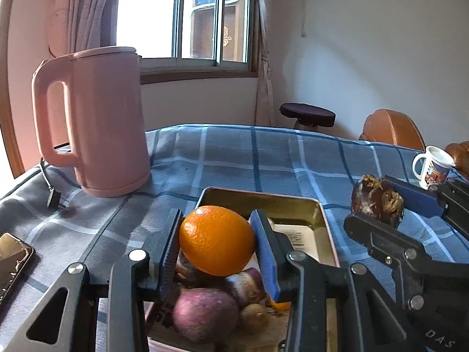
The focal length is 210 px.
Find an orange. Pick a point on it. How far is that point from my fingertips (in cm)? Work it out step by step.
Where the fingertips would meet: pixel (214, 215), depth ≈ 13.1 cm
Orange: pixel (216, 240), depth ≈ 9.2 cm
Ahead = object depth - fingertip depth = 9.2 - 13.1 = -3.9 cm
Right of the fingertips ≈ 0.1 cm
Down from the fingertips ≈ 0.2 cm
Straight-line distance = √(ahead² + right² + down²) = √((-3.9)² + 0.1² + 0.2²) = 3.9 cm
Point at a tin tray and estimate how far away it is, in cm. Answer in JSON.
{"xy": [321, 220], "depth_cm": 21.7}
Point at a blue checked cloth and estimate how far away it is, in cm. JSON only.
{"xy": [282, 156], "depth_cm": 41.0}
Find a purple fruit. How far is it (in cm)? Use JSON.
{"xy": [204, 314], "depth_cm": 11.4}
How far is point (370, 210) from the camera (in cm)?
9.7
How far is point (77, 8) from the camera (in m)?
0.565
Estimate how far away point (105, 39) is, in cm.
83.2
